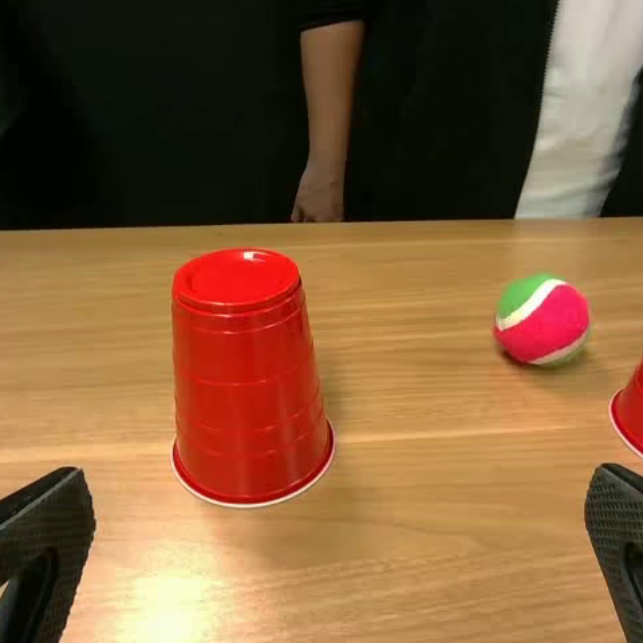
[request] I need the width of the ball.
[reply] Approx. 0.060 meters
